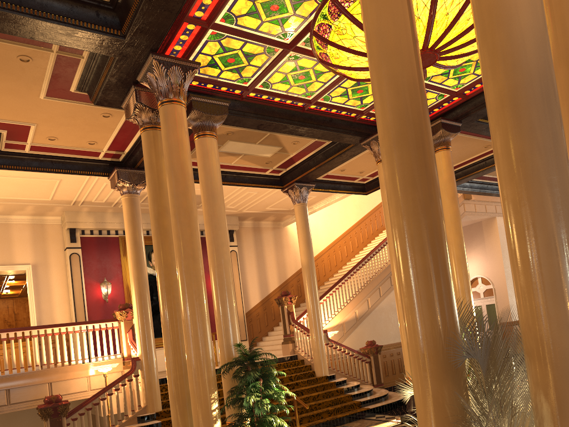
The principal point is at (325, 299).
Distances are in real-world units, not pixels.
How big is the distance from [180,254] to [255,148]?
16.6 feet

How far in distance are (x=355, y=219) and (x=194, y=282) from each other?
48.8 feet

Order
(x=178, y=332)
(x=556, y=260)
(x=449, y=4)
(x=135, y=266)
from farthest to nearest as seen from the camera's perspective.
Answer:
1. (x=135, y=266)
2. (x=178, y=332)
3. (x=449, y=4)
4. (x=556, y=260)

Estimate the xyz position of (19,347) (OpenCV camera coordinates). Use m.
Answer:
(-5.99, 0.95, 9.58)

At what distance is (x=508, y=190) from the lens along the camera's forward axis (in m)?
2.49

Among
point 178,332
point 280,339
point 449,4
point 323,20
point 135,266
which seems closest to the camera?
point 449,4

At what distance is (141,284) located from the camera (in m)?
9.79

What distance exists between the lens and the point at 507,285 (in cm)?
1983

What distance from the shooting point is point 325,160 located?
11182 mm

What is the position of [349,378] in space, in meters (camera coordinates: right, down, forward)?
(0.75, 2.09, 12.73)

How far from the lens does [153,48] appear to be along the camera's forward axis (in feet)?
19.9

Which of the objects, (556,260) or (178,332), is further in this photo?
(178,332)

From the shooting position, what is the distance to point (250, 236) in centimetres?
1736

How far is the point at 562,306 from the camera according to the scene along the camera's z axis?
7.67 ft

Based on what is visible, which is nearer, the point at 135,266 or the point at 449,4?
the point at 449,4

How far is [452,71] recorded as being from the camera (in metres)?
8.30

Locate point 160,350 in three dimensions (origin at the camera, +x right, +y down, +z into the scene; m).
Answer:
(-4.92, 1.55, 14.72)

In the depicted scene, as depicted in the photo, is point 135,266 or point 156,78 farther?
point 135,266

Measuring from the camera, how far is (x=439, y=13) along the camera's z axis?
588 cm

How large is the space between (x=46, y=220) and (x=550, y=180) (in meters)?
14.4

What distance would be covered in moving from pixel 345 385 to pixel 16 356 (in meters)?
12.6

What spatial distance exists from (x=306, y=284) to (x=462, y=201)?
9.15 metres

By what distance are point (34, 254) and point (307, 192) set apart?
769cm
